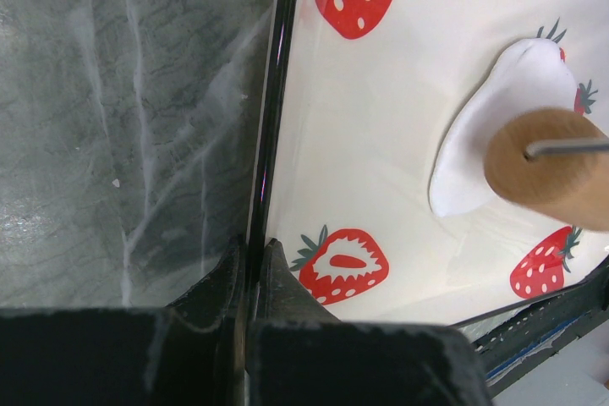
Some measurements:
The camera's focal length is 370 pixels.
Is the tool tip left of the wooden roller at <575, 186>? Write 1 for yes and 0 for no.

1

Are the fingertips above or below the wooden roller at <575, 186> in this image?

In the image, the fingertips are below the wooden roller at <575, 186>.

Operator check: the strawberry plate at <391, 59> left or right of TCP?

Right, judging by the image.

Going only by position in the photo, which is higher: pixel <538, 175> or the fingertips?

In the photo, pixel <538, 175> appears higher than the fingertips.

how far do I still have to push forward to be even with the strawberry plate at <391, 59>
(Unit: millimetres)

The strawberry plate at <391, 59> is 55 mm ahead.

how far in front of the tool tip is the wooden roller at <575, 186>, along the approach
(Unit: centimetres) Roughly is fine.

About 2 cm along the axis.

